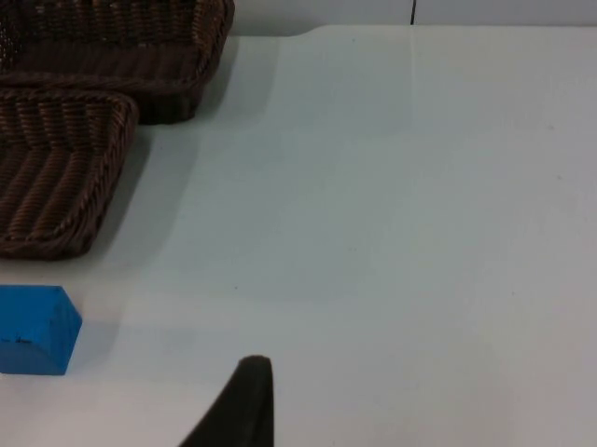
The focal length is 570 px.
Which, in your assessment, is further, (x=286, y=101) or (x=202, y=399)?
(x=286, y=101)

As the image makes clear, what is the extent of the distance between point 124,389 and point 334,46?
0.48 m

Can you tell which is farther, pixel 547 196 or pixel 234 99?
pixel 234 99

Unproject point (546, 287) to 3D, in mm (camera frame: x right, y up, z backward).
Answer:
(201, -39, -464)

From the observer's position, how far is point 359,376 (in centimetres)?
42.0

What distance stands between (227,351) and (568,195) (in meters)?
0.34

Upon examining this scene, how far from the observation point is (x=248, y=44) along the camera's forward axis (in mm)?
715

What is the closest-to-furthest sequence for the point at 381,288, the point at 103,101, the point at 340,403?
the point at 340,403
the point at 381,288
the point at 103,101

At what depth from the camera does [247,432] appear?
0.09 metres

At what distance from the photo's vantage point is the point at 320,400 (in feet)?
1.34

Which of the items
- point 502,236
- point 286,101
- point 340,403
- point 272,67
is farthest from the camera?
point 272,67

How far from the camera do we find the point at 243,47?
709mm

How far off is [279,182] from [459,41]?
32.0 centimetres

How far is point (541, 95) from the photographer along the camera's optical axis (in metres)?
0.63

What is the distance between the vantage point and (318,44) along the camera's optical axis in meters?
0.71

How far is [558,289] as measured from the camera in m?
0.46

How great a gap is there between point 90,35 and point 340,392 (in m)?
0.54

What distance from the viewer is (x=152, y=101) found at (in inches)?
22.66

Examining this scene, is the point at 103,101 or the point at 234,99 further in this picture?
the point at 234,99

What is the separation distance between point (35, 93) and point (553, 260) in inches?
19.65

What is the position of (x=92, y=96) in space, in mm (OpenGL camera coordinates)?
(-194, 136, -544)

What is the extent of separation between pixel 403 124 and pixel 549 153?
14.7 centimetres

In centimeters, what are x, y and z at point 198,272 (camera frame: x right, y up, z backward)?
(-8.5, -2.8, -48.8)
